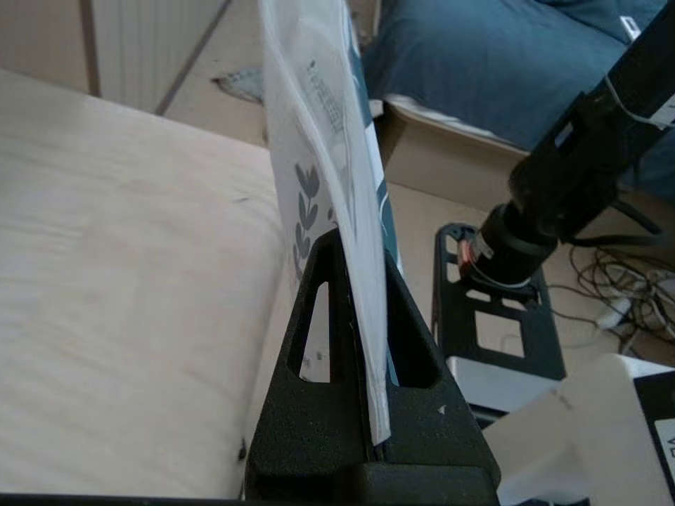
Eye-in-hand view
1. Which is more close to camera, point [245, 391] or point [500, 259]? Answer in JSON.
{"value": "point [245, 391]"}
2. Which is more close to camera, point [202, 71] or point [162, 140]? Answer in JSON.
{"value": "point [162, 140]"}
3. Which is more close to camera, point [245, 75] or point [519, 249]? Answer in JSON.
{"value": "point [519, 249]"}
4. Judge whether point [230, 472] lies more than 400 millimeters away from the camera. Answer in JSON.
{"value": false}
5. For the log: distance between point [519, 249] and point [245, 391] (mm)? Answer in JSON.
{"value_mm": 390}
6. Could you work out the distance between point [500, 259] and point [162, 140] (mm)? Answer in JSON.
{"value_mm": 401}
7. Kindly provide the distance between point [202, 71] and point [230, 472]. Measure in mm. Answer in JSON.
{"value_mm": 2262}
